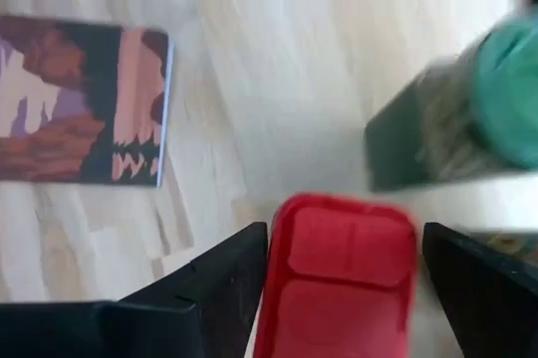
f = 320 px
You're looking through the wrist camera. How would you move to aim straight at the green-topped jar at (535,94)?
0.044 m to the right, 0.048 m up.
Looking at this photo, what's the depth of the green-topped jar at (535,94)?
0.080 m.
